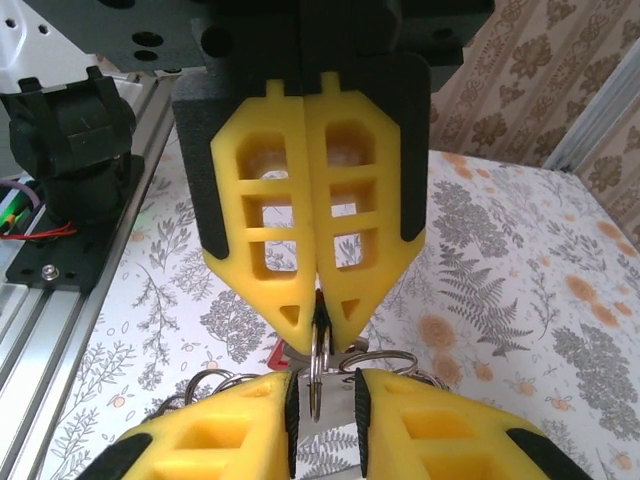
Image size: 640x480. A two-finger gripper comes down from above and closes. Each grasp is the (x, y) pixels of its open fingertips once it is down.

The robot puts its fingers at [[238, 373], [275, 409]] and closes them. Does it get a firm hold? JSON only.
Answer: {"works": false, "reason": "slips"}

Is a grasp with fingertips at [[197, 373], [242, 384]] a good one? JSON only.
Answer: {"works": false, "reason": "slips"}

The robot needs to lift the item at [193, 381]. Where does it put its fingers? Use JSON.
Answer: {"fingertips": [[178, 410], [238, 362]]}

